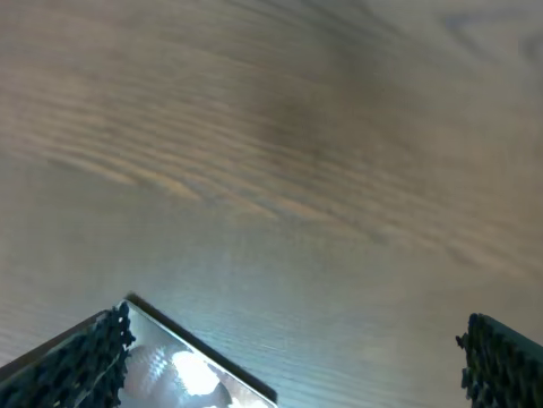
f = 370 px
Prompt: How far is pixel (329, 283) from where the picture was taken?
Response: Close to 34.1 centimetres.

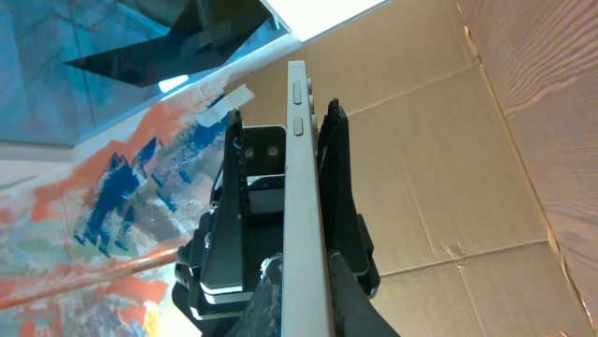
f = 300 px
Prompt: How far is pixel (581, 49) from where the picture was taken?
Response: Close to 32.1 centimetres.

